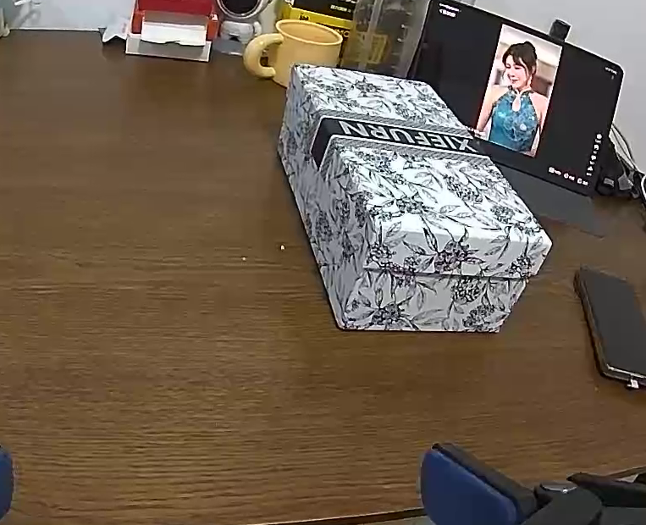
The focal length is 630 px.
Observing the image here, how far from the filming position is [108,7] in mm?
855

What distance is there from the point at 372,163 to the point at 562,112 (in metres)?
0.43

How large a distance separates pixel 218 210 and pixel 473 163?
233 mm

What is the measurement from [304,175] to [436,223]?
0.17m

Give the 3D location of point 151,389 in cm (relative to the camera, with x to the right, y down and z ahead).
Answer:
(-11.1, 8.4, 39.8)

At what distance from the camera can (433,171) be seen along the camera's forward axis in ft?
1.68

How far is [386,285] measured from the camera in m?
0.47

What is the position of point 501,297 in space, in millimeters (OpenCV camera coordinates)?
(148, 27, 508)

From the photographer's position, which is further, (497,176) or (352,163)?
(497,176)

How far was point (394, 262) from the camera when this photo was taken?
0.45 metres

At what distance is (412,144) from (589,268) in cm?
28.2

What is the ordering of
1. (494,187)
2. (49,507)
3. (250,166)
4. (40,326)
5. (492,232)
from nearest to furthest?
(49,507)
(40,326)
(492,232)
(494,187)
(250,166)

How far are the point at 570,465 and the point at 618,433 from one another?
0.243 ft

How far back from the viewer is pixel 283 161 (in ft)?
2.15

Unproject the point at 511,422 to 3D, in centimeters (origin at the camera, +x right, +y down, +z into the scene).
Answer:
(14.9, 12.0, 46.4)

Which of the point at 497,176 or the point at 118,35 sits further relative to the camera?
the point at 118,35

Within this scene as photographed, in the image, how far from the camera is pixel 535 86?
786 mm

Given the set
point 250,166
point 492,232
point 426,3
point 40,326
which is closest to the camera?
point 40,326

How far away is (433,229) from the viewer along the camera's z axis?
44.2 cm

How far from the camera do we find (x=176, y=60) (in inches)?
32.10

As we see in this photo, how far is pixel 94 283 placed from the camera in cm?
45.8

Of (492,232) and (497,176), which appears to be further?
(497,176)

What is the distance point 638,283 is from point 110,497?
2.046 ft
